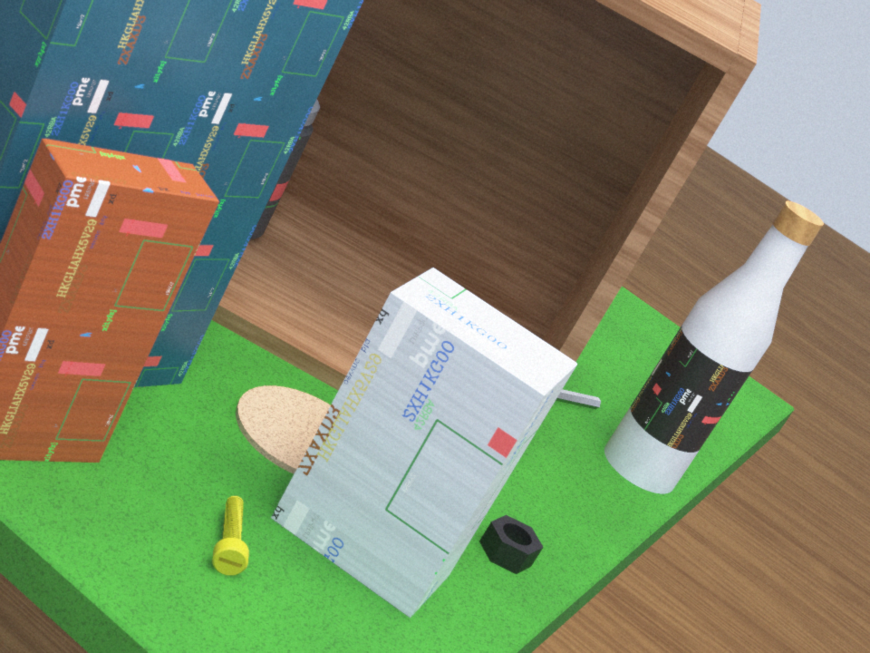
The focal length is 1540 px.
Looking through the camera, the box at column 88, row 291 is about 77.8 cm away.
Relative to the camera, the nut at column 510, row 544 sits at a depth of 95.2 cm.
The bottle at column 709, row 359 has a depth from the camera of 108.9 cm.
Checking the point at column 429, row 431 against the point at column 357, row 351, the one with less depth is the point at column 429, row 431.
Of the point at column 57, row 506 and the point at column 318, row 373, the one sitting further away is the point at column 318, row 373.
The segment joining the point at column 370, row 454 and the bottle at column 709, row 359 has a length of 33.3 cm.
